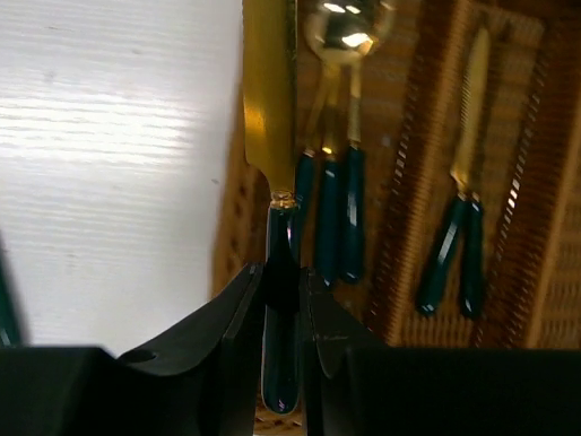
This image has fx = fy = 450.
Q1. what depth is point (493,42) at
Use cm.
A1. 28.0 centimeters

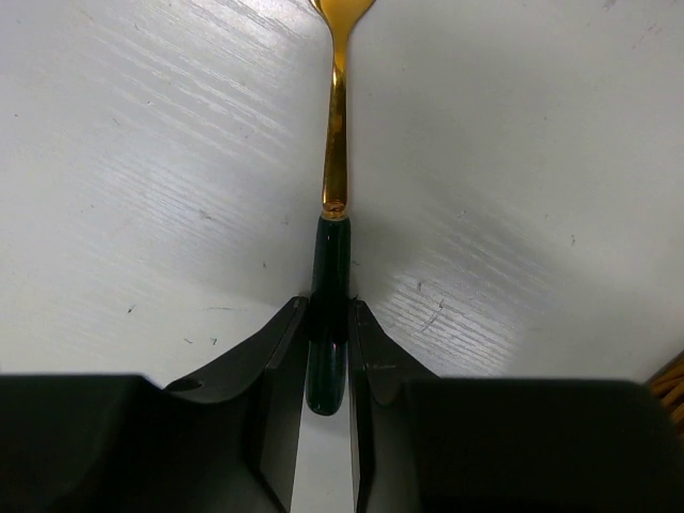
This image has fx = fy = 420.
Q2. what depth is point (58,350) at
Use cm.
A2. 15.9 centimeters

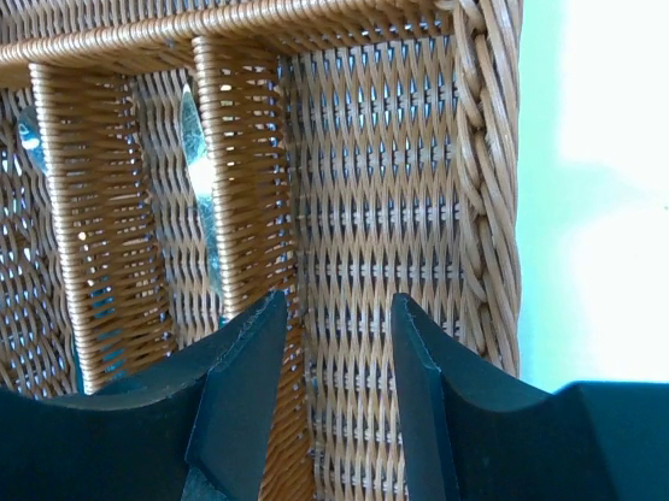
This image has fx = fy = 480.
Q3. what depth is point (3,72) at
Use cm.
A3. 21.9 centimeters

